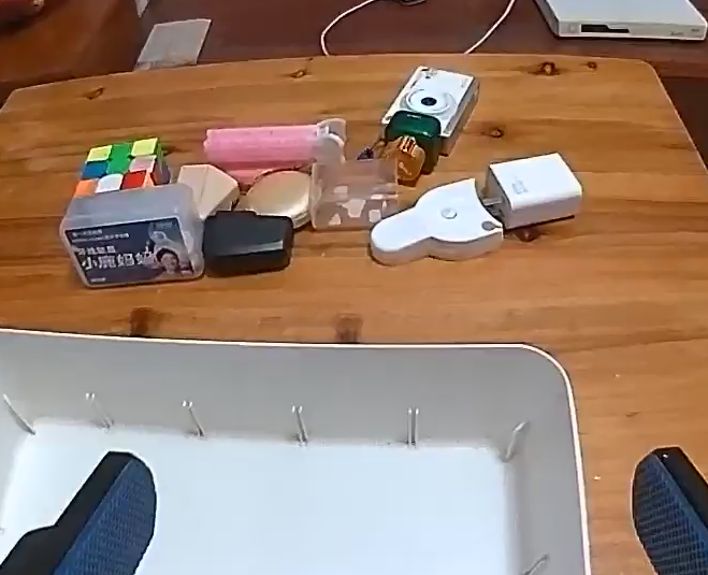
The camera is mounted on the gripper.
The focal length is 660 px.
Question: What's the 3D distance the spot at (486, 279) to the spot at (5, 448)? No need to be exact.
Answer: 32 centimeters

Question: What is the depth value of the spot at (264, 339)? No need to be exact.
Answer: 40 centimeters

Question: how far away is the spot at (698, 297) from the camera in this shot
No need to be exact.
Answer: 40 centimeters

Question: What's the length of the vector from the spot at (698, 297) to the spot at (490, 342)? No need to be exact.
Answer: 15 centimeters

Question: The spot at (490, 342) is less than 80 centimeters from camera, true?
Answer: yes

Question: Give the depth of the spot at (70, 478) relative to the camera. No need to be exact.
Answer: 34 centimeters

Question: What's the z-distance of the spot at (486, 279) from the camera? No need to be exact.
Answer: 42 centimeters

